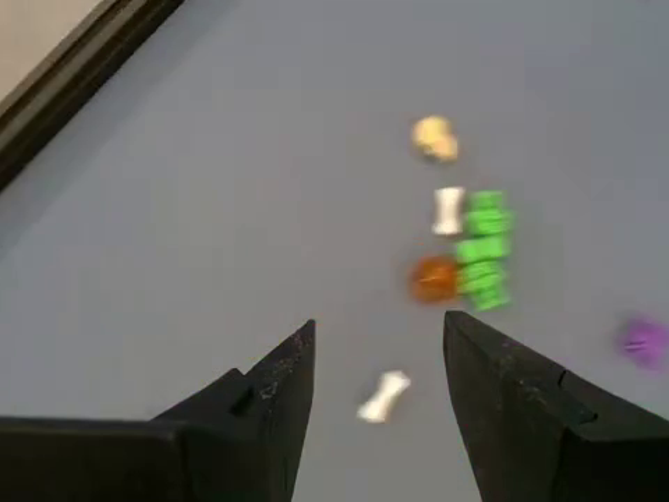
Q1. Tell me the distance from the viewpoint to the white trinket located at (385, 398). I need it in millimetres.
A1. ~211 mm

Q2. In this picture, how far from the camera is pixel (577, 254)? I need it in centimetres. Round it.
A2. ~23 cm

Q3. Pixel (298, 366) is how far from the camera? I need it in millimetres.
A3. ~81 mm

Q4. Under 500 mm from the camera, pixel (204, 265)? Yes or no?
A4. yes

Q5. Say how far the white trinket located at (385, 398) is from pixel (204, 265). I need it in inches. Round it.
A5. ~4 in

